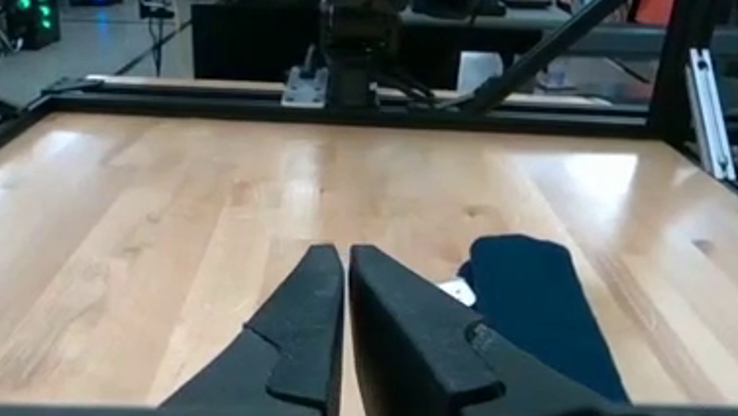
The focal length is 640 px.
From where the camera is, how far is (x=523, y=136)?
2.445 feet

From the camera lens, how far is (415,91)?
0.782m

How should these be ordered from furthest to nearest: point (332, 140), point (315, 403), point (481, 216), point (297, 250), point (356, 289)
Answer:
point (332, 140), point (481, 216), point (297, 250), point (356, 289), point (315, 403)

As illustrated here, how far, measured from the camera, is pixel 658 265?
493 mm

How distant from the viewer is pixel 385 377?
0.292 feet

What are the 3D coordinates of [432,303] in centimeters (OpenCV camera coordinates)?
(0.8, 1.2, 8.4)

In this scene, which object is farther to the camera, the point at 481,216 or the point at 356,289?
the point at 481,216

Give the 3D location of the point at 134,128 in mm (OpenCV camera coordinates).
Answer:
(-268, -90, 694)

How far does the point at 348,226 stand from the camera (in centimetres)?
51.5

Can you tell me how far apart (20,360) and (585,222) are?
0.434 m

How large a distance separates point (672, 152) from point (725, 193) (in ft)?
0.351

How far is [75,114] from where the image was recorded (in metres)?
0.722

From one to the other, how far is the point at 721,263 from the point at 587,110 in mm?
337

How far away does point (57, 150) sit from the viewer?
61.6 cm

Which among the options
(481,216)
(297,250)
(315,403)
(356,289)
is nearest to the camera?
(315,403)

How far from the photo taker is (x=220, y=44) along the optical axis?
1.608m

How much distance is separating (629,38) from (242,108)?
947 millimetres

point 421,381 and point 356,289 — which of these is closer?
point 421,381

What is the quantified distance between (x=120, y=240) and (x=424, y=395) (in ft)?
1.428

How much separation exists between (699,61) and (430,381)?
0.763m

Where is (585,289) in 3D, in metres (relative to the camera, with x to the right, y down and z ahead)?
(0.145, 0.055, 0.456)

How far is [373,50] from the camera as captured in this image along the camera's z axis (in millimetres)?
729

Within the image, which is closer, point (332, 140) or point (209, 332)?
point (209, 332)
